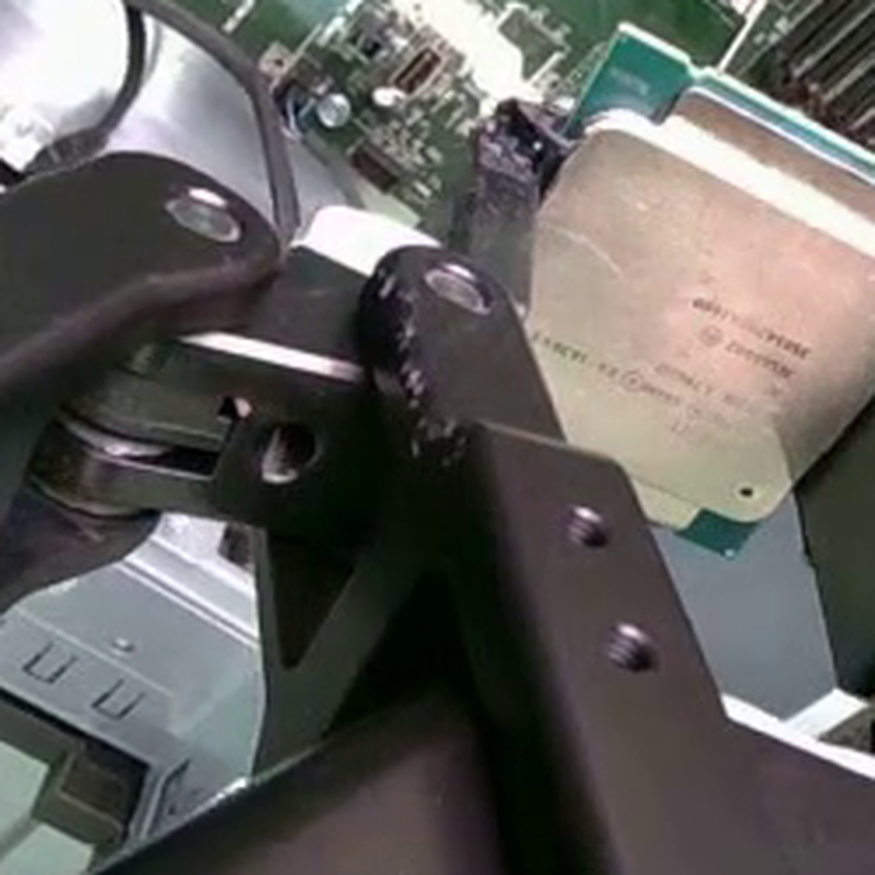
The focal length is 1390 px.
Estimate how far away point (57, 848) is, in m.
0.34
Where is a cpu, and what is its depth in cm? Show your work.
Location: (733, 306)
Opposite edges: (536, 205), (869, 398)
Apparent size = sqrt((869 - 536)^2 + (398 - 205)^2) = 385 px
Actual size ≈ 4.1 cm
Distance = focal length * actual size / apparent size = 1390 * 4.1 / 385 = 14.8 cm
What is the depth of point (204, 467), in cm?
11.0
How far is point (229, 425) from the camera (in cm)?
10.9
